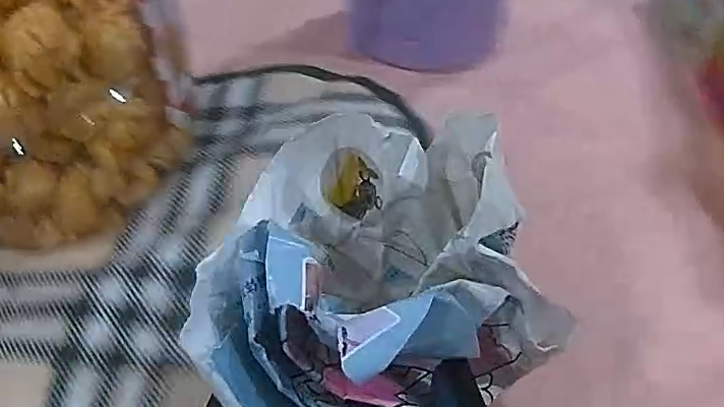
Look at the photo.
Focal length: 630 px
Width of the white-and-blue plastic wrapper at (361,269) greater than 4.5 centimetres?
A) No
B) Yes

B

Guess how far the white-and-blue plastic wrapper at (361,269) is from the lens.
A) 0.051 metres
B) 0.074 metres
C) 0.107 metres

C

